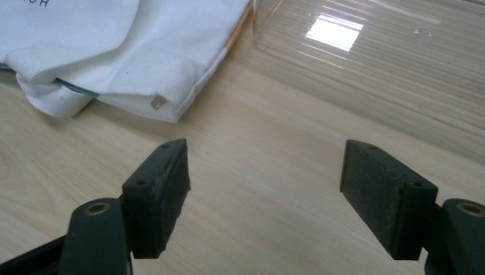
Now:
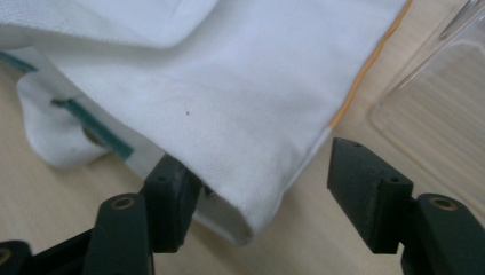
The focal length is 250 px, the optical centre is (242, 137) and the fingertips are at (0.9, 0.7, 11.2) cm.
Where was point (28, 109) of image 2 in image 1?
[25, 88]
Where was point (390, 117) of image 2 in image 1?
[267, 39]
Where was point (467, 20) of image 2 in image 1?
out of view
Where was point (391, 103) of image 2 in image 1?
[266, 31]
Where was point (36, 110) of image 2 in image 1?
[31, 88]
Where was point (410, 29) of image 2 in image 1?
out of view
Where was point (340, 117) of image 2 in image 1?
[233, 41]
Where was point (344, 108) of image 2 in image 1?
[236, 35]
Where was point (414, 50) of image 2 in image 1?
out of view
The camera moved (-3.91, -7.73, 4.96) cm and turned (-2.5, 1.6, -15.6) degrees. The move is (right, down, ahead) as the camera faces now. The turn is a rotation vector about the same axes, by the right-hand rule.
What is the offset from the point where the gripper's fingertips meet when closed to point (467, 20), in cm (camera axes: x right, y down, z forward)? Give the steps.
Same point in image 1: out of view, so can't triangulate
Estimated depth: about 20.3 cm
Right of the camera: about 18.4 cm
Down from the camera: about -9.6 cm
From the fingertips = (right, down, depth) - fingertips = (18.4, -9.6, 20.3) - (0.9, 0.7, 11.2) = (17.5, -10.3, 9.1) cm
Between the fingers? no
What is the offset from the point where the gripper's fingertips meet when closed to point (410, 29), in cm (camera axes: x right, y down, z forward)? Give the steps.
Same point in image 1: out of view, so can't triangulate
Estimated depth: about 19.2 cm
Right of the camera: about 13.1 cm
Down from the camera: about -8.4 cm
From the fingertips = (right, down, depth) - fingertips = (13.1, -8.4, 19.2) - (0.9, 0.7, 11.2) = (12.2, -9.1, 8.0) cm
Between the fingers? no
